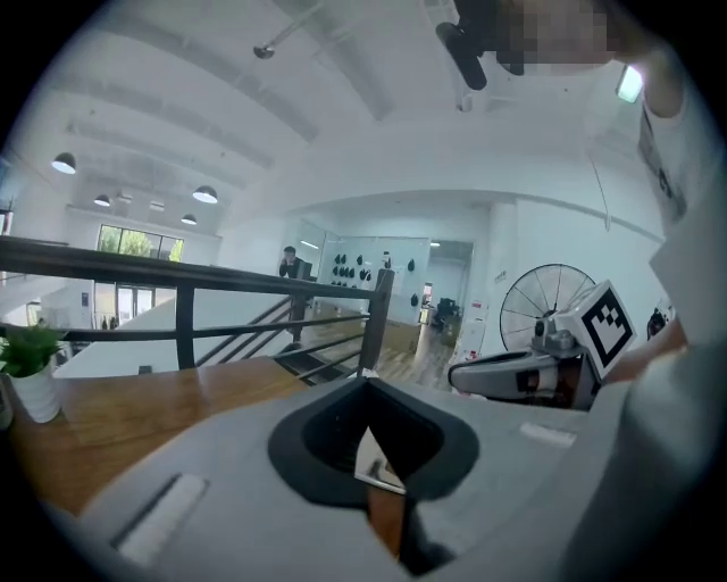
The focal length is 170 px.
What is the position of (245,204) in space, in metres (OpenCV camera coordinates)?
(-3.095, -2.333, 3.640)

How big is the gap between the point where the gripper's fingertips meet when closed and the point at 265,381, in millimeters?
452

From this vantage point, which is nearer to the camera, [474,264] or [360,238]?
[474,264]

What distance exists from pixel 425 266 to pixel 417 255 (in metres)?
0.29

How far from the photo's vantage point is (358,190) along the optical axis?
6.411 feet

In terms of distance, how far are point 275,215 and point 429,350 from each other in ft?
13.34

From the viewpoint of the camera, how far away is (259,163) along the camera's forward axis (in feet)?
9.56

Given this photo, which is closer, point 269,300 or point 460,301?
point 269,300

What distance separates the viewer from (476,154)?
1.31 metres

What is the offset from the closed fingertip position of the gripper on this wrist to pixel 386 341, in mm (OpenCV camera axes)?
(399, 854, 3068)

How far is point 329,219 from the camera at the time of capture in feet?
13.00

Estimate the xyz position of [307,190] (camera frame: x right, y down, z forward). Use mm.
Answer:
(-931, -1662, 2442)

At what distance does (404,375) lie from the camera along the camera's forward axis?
2080mm

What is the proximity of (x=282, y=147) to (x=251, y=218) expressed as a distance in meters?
1.72

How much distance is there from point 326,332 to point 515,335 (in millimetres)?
2989

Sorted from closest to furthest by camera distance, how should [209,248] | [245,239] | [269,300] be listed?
[269,300]
[245,239]
[209,248]

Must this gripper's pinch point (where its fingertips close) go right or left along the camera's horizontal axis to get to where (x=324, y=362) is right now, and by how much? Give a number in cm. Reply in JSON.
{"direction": "left", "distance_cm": 51.3}

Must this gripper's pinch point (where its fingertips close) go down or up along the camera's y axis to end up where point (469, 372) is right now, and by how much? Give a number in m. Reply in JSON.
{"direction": "down", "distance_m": 0.022}

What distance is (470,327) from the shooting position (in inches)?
85.68

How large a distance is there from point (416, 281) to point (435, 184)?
2.12 meters

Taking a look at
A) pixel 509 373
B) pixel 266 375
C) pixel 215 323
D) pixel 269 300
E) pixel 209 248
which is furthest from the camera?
pixel 209 248

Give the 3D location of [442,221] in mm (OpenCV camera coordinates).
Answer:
(1554, -1469, 3148)

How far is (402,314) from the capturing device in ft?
11.40

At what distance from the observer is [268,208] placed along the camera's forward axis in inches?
118.15

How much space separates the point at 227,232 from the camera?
13.974 ft

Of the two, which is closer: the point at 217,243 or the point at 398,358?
the point at 398,358

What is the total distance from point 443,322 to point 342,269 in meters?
2.85
